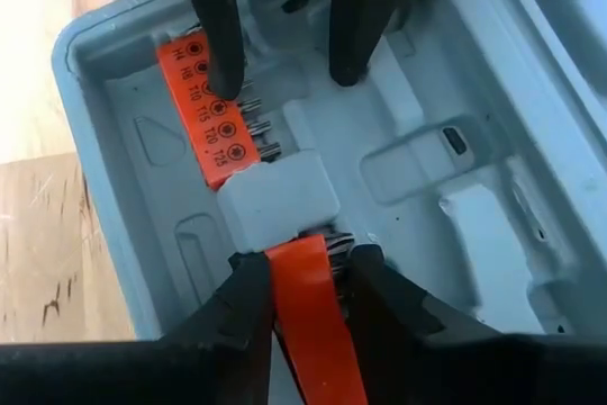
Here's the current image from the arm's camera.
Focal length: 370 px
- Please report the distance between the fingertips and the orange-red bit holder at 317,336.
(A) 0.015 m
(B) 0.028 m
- B
